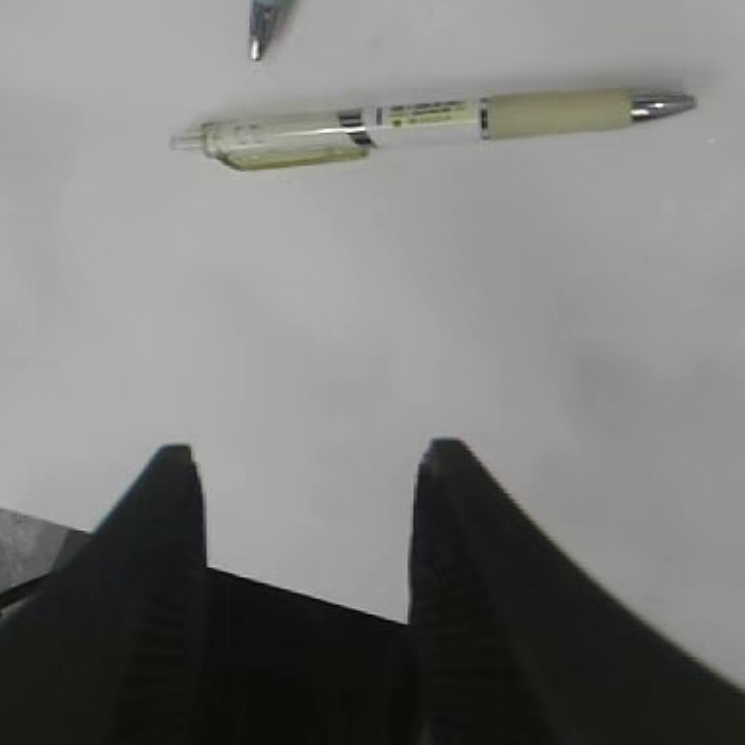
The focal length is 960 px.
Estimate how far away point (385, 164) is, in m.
0.286
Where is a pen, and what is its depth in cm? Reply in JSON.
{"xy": [332, 135], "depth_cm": 27.7}
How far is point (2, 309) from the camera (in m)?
0.335
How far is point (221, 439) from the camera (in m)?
0.327
